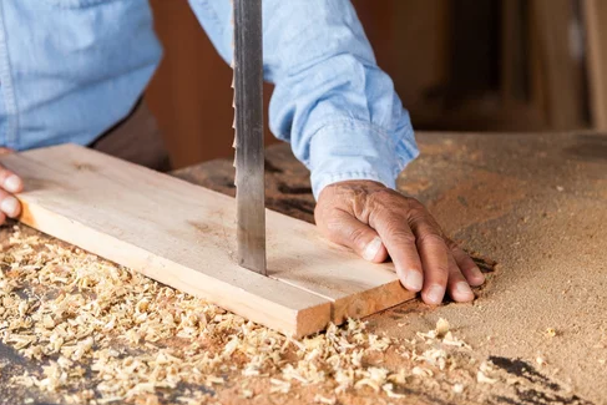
The real-world distance between the wooden plank at column 197, row 242 and pixel column 322, row 166 is approximately 13.0 cm.
The real-world distance between pixel column 387, row 371 and pixel column 89, row 343 is approximately 19.7 cm.
Of the wooden plank at column 197, row 242 and pixel column 97, row 29, the camera is farther from pixel column 97, row 29.
The scene depth at pixel column 322, row 166 is 111.0 cm.
